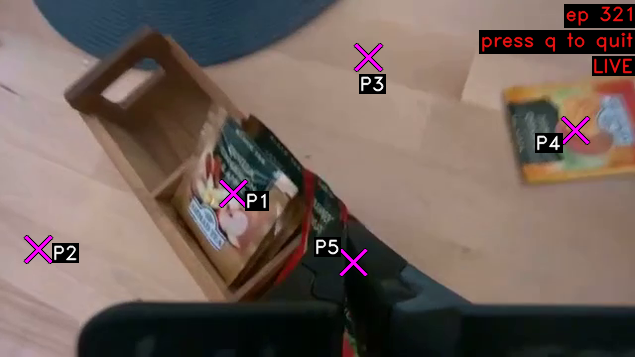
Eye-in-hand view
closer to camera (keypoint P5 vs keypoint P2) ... keypoint P5
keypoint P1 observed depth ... 0.162 m
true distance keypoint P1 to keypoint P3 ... 0.146 m
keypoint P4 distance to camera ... 0.201 m
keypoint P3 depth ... 0.236 m
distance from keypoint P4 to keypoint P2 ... 0.386 m
